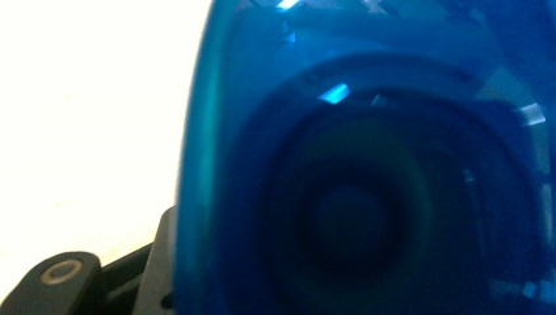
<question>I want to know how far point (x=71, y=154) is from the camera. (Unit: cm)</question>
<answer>18.8</answer>
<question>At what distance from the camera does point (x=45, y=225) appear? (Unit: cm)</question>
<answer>18.3</answer>
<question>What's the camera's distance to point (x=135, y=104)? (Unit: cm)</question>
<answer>19.1</answer>
